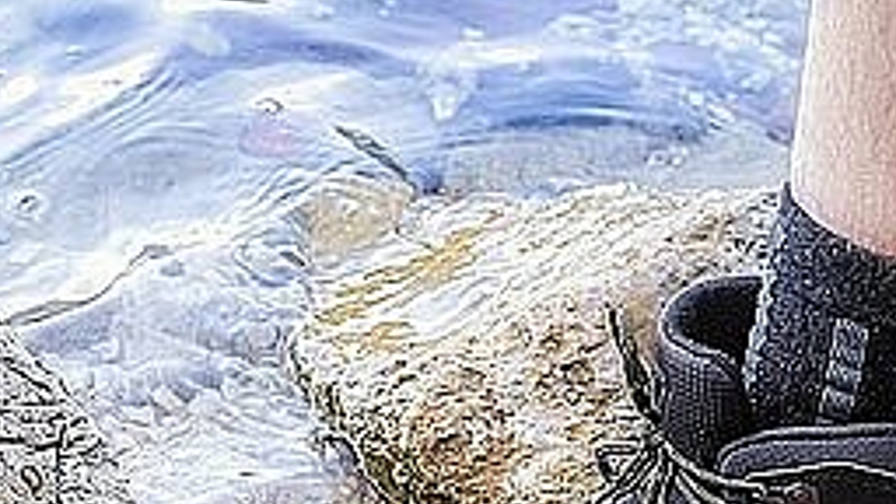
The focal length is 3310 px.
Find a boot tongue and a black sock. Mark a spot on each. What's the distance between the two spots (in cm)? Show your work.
Boot tongue: at (705, 365), depth ≈ 123.2 cm
Black sock: at (887, 334), depth ≈ 117.7 cm
Gap in the image plane ≈ 5.5 cm
Depth gap = 123.2 - 117.7 = 5.5 cm
Distance = √(gap in the image plane² + depth gap²) = √(5.5² + 5.5²) = 7.8 cm
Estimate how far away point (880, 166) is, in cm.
114.3
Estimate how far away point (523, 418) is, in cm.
165.2
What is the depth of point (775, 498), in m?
1.22
